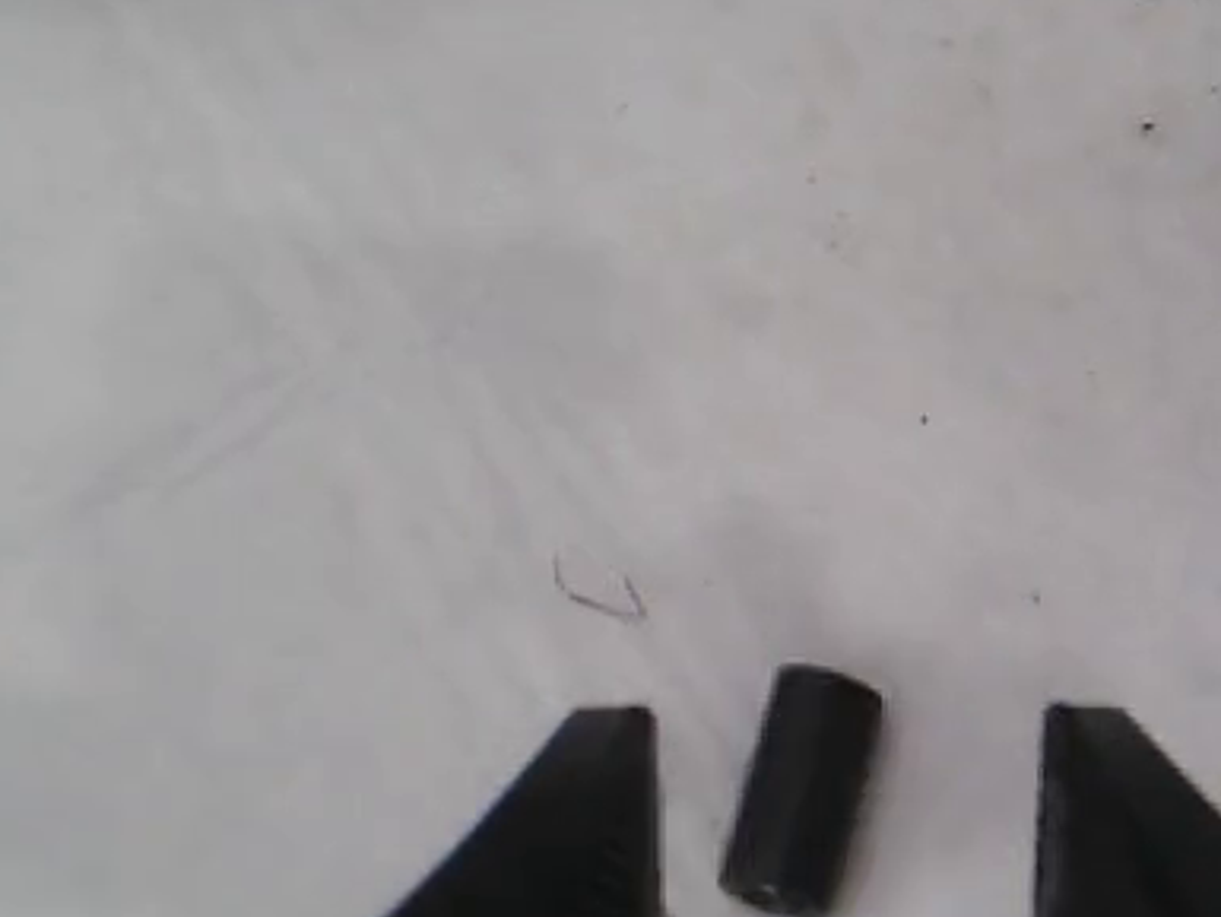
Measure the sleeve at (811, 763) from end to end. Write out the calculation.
Physical size ≈ 3.7 cm
Edges: (771, 915), (836, 673)
Size in pixels = √((836 − 771)² + (915 − 673)²) = 251 px
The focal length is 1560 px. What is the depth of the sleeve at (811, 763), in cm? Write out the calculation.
Distance from the camera = focal length × physical size / size in pixels = 1560 × 3.7 / 251 = 23.0 cm
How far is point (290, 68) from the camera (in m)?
0.287
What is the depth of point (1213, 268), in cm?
29.4
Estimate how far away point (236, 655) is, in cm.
24.5
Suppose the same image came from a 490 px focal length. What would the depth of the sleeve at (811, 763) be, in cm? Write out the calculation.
Distance from the camera = focal length × physical size / size in pixels = 490 × 3.7 / 251 = 7.2 cm
